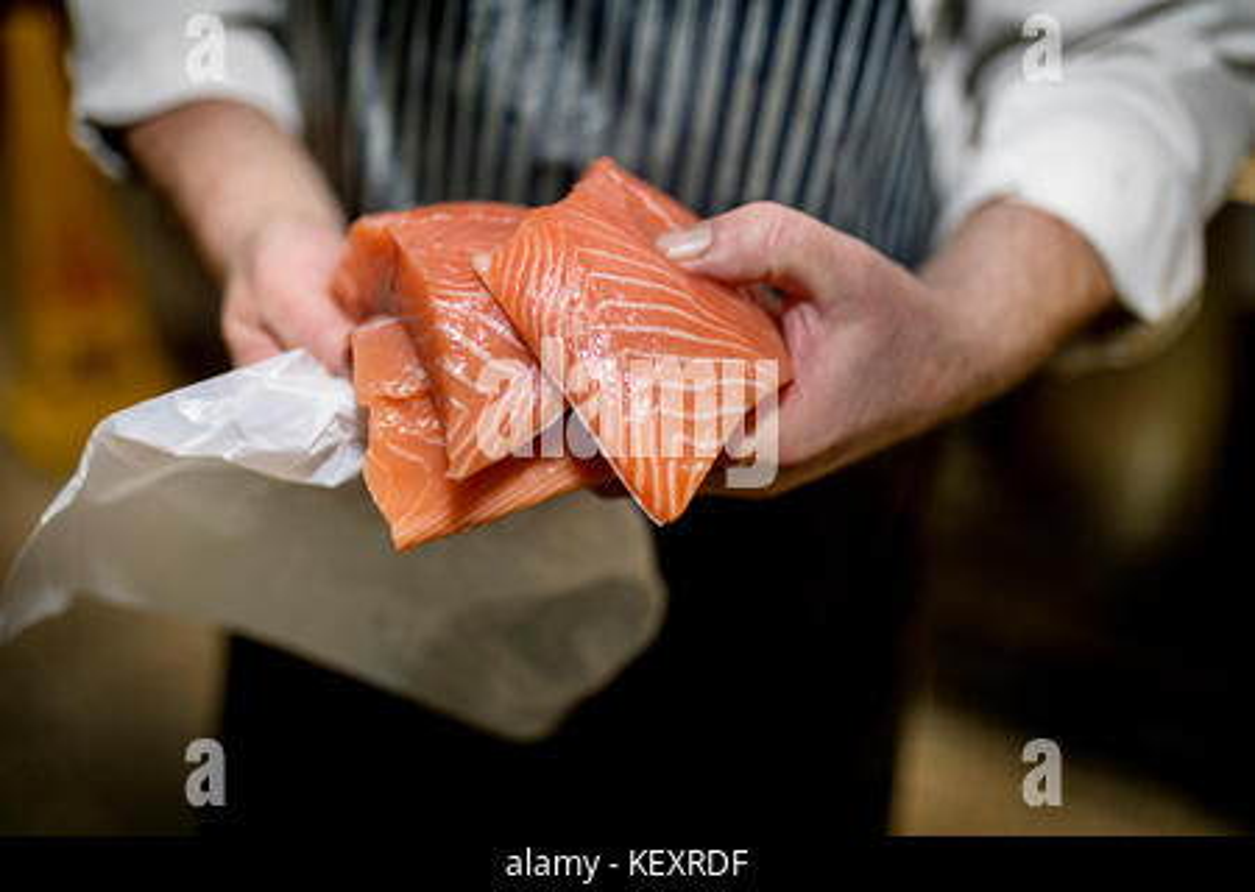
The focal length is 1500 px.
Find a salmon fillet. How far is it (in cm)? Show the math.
Location: (637, 333)
Edge pixels: (556, 204), (712, 464)
Apparent span = sqrt((712 - 556)^2 + (464 - 204)^2) = 303 px
Physical span ≈ 11.0 cm
Distance from the camera = focal length * physical span / apparent span = 1500 * 11.0 / 303 = 54.5 cm
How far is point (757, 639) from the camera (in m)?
0.772
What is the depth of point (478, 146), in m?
0.732
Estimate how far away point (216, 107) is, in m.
0.726
